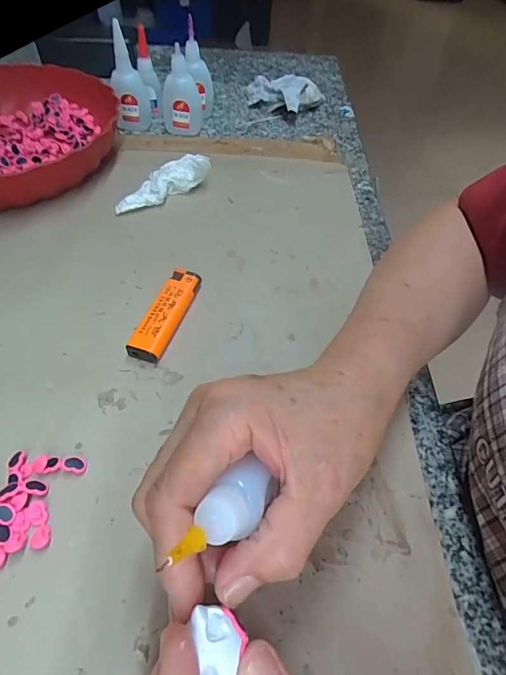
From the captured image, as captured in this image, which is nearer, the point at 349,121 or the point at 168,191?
the point at 168,191

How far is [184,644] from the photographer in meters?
0.127

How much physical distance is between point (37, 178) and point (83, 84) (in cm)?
19.9

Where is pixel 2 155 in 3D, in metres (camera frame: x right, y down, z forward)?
(-0.248, -0.180, 0.408)

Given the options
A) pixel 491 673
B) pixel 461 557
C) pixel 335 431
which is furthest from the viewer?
pixel 461 557

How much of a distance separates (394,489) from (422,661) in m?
0.077

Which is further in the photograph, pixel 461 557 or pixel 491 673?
pixel 461 557

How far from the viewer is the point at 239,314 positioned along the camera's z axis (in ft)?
1.011

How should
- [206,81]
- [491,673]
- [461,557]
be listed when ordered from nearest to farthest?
[491,673], [461,557], [206,81]

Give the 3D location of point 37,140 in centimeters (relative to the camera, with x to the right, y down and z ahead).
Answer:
(-23.3, -21.3, 44.7)

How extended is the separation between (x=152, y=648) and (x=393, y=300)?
0.696 feet

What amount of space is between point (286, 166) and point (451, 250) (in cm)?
23.4

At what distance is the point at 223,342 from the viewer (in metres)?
0.294

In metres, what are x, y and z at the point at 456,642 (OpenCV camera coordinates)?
(0.095, 0.142, 0.192)

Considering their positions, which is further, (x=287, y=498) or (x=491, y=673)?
(x=491, y=673)

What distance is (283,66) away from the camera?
2.233 ft

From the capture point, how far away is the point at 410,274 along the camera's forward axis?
269 millimetres

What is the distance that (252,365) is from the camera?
0.287 meters

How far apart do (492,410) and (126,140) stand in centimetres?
46.7

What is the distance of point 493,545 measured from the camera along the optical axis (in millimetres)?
210

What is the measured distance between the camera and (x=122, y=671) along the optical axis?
0.176m

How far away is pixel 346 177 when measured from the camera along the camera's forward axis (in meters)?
0.452

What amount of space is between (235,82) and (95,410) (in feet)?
1.860
